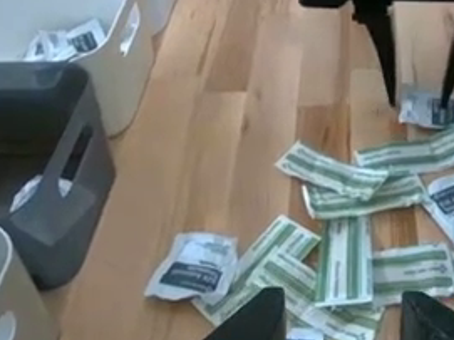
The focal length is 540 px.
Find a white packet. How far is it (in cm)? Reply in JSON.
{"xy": [195, 272], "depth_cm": 34.5}
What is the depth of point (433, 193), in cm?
37.8
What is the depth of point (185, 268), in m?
0.348
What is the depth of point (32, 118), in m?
0.401
